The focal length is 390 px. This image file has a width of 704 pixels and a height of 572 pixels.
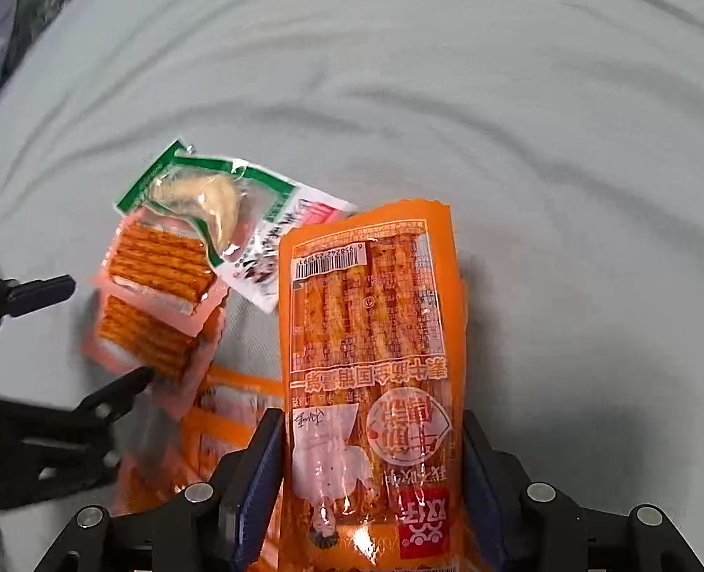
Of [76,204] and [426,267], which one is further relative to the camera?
[76,204]

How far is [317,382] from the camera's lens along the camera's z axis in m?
0.103

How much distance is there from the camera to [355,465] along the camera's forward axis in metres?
0.092

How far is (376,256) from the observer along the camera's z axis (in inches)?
4.43

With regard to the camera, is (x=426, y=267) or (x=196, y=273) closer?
(x=426, y=267)

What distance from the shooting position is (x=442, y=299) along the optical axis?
105 millimetres

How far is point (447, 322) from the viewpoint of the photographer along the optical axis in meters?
0.103

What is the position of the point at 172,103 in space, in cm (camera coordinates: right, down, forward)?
(-13.1, -13.5, 24.1)

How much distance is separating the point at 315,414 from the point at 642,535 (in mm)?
87

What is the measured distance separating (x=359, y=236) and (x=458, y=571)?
0.333 feet

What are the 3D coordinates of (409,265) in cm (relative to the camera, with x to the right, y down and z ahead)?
(1.6, -0.6, 10.9)

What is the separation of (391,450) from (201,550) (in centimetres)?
5.2

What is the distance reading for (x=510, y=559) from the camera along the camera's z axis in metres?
0.056

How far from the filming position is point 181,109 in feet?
0.771

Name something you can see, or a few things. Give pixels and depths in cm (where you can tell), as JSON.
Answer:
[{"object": "long orange pack", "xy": [370, 415], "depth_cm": 9.5}, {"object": "bed", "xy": [591, 143]}, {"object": "green-and-white pack", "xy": [237, 225], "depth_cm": 17.1}]

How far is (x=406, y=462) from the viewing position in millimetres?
90

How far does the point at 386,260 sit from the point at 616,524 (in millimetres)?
92

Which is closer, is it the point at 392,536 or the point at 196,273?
the point at 392,536
